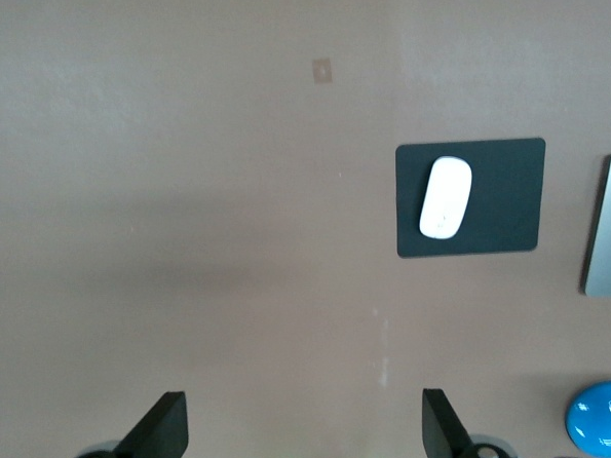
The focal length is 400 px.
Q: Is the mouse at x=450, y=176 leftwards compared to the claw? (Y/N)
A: N
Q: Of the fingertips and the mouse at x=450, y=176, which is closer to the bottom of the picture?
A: The fingertips are nearer the bottom of the picture than the mouse at x=450, y=176.
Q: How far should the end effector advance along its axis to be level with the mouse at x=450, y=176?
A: 39.3 centimeters or so.
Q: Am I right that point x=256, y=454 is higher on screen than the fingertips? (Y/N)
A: N.
